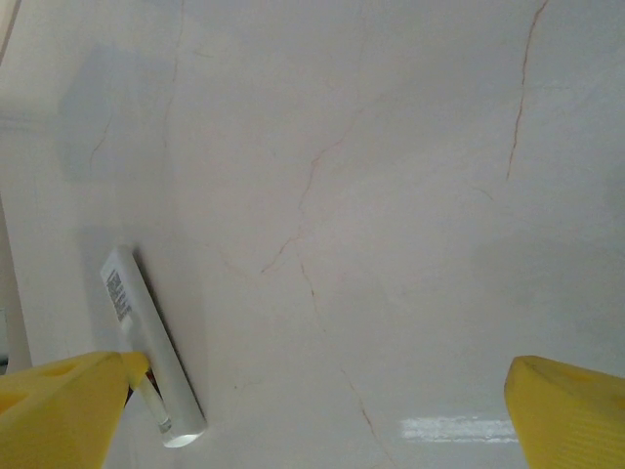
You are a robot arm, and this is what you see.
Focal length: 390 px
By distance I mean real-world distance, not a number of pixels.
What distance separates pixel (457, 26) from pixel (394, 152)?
The distance is about 0.059 m.

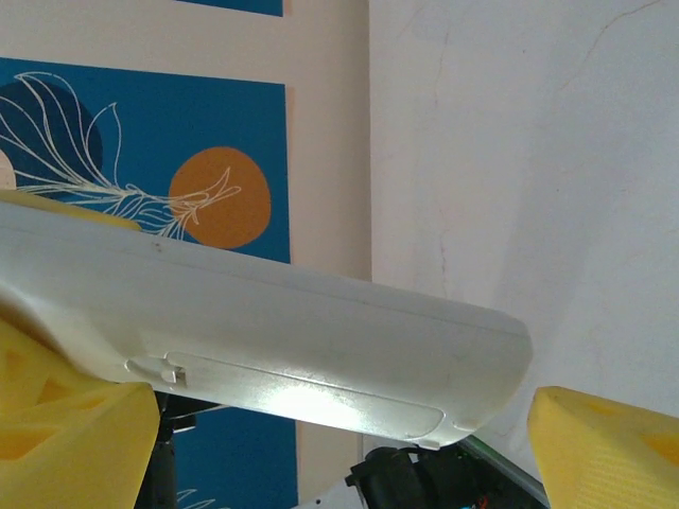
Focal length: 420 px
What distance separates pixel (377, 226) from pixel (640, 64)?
The distance is about 0.428 m.

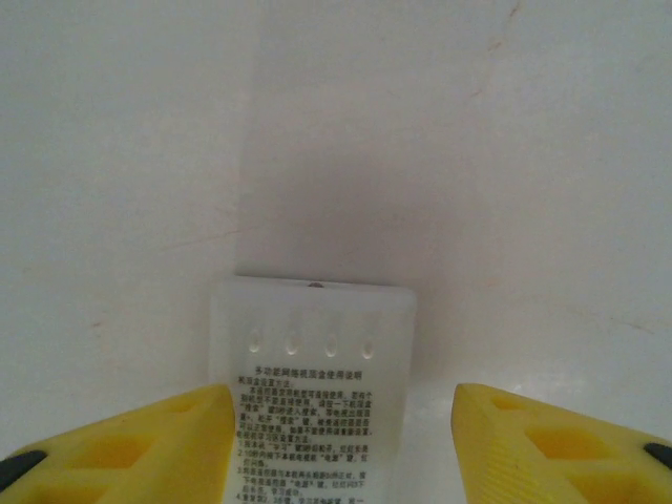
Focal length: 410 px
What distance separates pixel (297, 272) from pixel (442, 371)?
The distance is about 0.048 m.

